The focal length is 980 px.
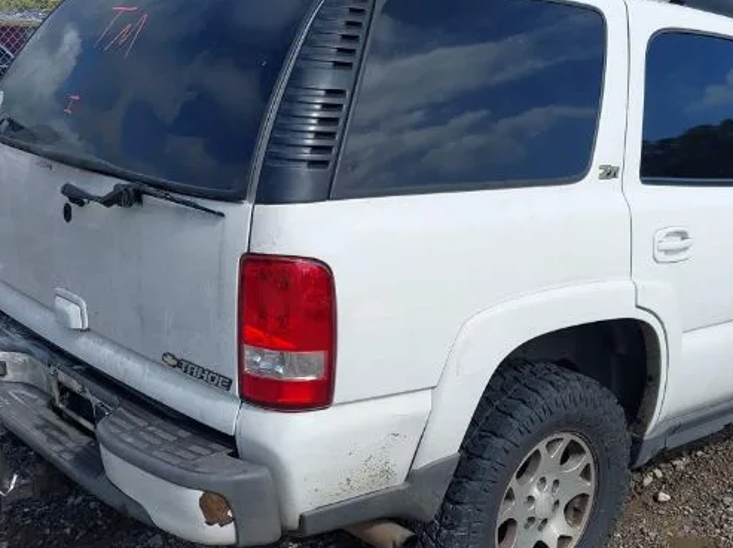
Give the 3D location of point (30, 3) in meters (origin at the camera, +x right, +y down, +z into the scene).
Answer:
(-4.15, -3.36, 12.64)

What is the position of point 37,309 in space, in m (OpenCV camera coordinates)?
(-1.03, 0.11, 3.20)

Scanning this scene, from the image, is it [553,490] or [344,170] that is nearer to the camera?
[344,170]

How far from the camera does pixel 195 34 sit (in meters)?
2.75

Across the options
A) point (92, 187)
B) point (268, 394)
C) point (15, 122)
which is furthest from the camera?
point (15, 122)

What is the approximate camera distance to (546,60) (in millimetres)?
2855

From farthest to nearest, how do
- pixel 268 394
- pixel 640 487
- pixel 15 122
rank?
pixel 640 487, pixel 15 122, pixel 268 394

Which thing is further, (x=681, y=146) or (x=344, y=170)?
(x=681, y=146)

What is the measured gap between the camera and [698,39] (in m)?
3.38

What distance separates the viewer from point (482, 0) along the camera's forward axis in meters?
2.74

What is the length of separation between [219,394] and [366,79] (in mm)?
868

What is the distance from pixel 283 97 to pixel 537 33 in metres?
0.88

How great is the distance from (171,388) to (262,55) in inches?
35.0

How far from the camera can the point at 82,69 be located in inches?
123

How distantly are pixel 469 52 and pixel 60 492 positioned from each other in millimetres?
2300

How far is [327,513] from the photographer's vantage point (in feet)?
8.08

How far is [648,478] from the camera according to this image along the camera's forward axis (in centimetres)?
417

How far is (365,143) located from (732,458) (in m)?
2.88

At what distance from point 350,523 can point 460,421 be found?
1.30ft

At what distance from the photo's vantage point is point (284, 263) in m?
2.30

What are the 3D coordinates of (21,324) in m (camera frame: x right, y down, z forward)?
(-1.11, 0.16, 3.29)

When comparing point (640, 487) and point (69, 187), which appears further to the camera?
point (640, 487)

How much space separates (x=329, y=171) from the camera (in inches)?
93.2
